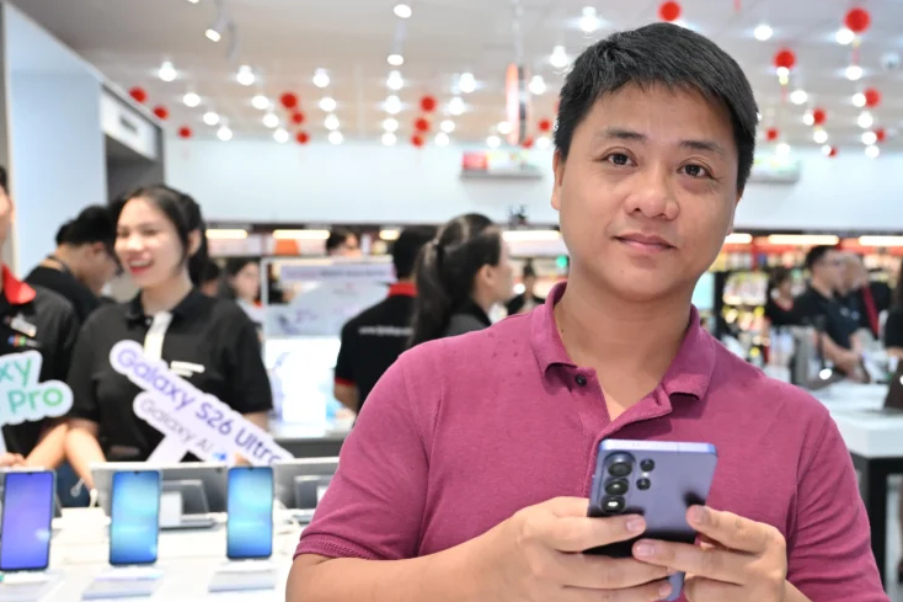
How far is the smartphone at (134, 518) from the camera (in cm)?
196.4
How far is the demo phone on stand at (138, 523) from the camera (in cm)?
196.4
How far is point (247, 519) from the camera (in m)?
2.01
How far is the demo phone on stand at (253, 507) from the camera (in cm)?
201.1
